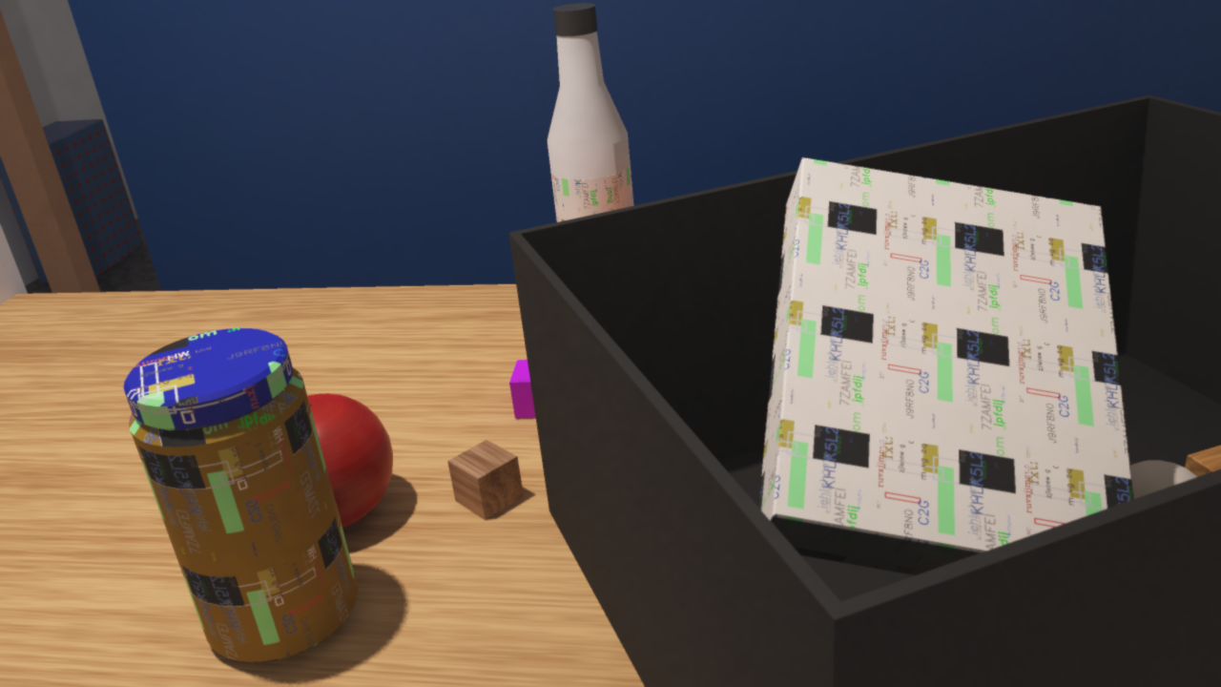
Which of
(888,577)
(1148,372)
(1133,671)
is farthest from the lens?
(1148,372)

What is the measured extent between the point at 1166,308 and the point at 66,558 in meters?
0.673

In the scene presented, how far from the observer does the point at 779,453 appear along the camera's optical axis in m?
0.359

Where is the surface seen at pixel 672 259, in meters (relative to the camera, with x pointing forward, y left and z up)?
(0.531, -0.032, 0.044)

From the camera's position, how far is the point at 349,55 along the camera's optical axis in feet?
3.387

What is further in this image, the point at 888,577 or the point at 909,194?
the point at 888,577

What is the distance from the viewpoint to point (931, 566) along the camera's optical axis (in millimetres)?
363

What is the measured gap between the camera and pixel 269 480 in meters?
0.445

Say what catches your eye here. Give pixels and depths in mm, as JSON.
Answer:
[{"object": "block", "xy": [486, 479], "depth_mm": 565}]

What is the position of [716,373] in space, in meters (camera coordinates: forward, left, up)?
(0.572, -0.060, -0.017)

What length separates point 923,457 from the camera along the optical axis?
362 millimetres

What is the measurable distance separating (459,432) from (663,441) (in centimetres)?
34.2

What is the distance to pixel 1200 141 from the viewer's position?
0.575 metres

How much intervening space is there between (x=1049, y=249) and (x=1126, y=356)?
0.300m

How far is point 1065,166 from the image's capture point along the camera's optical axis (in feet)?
1.967

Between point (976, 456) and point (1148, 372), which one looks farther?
point (1148, 372)

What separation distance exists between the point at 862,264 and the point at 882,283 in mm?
11

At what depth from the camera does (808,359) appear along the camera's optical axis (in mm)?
380
